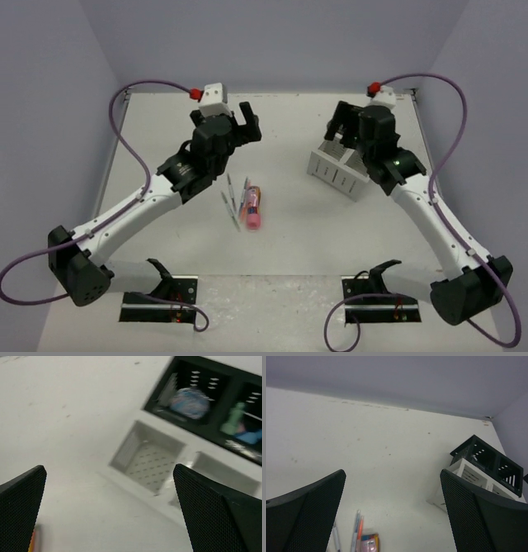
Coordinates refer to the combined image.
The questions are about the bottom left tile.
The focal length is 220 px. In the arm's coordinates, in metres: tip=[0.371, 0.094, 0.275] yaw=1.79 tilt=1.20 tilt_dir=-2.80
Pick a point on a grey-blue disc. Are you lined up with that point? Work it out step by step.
Grey-blue disc: pixel (191, 403)
Spot straight below the gripper: (142, 485)
Offset right in the picture ≈ 0.074 m
Offset up in the picture ≈ 0.126 m
Picture right, in the arm's axes = (cos(yaw), sin(yaw)) = (cos(1.79), sin(1.79)) = (-0.217, 0.976)
Picture up, in the arm's axes = (-sin(yaw), cos(yaw)) = (-0.976, -0.217)
Move = offset right × picture right + offset up × picture up = 0.074 × (-0.217, 0.976) + 0.126 × (-0.976, -0.217) = (-0.139, 0.045) m
New position = tip + move = (0.371, 0.094) + (-0.139, 0.045) = (0.232, 0.139) m
Distance to move = √((-0.139)² + 0.045²) = 0.146 m
Lined up (within 0.02 m)? 0.146 ≥ 0.02, so no
